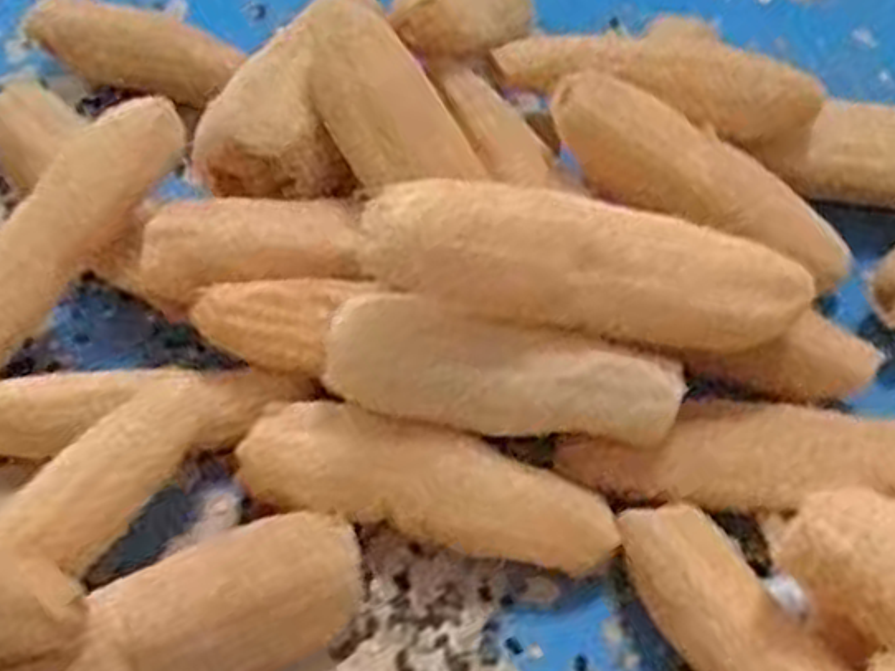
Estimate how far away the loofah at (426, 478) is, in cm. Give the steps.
Endpoints: (242, 439), (619, 534)
Real size ~ 23.8 cm
Apparent size = sqrt((619 - 242)**2 + (534 - 439)**2) = 389 px
Focal length ~ 1190 px
Distance = focal length * real size / apparent size = 1190 * 23.8 / 389 = 72.8 cm
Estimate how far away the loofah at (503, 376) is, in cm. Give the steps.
Endpoints: (325, 337), (675, 422)
Real size ~ 21.5 cm
Apparent size = sqrt((675 - 325)**2 + (422 - 337)**2) = 360 px
Distance = focal length * real size / apparent size = 1190 * 21.5 / 360 = 71.1 cm
